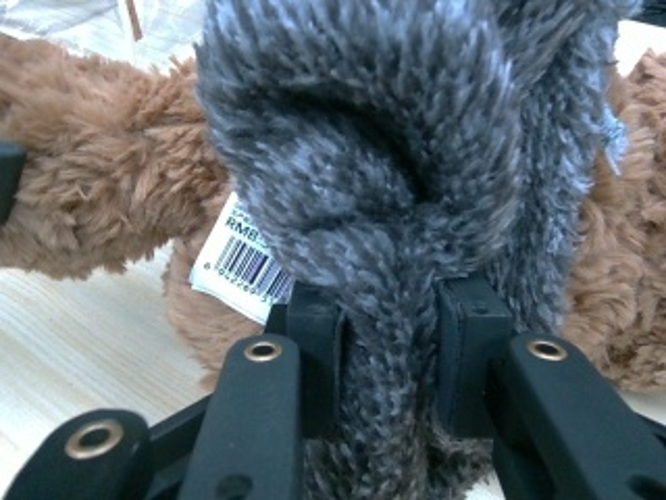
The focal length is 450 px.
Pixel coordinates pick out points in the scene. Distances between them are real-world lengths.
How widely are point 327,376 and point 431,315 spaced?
23mm

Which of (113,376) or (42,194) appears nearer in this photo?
(42,194)

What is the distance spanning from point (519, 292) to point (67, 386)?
0.187 metres

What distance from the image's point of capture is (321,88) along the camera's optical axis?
7.4 centimetres

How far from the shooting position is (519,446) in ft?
0.220

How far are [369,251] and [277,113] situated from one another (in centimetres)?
2.9

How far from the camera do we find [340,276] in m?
0.083

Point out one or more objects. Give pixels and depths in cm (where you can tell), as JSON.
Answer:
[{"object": "white barcode tag", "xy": [244, 261]}, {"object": "grey garment", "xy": [390, 157], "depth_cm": 8.2}]

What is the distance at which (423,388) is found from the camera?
0.279 ft

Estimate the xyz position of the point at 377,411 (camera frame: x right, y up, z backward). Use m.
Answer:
(0.008, -0.030, -0.083)

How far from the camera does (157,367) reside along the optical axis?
0.197 m

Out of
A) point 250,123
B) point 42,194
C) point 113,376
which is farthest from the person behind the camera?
point 113,376

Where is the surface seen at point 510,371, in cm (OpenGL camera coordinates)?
(2.7, -1.8, -6.8)

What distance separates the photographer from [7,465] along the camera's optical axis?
17.4 cm

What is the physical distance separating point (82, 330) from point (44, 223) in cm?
9.8

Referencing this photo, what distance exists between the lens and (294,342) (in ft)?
0.244

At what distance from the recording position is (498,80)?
0.073 metres
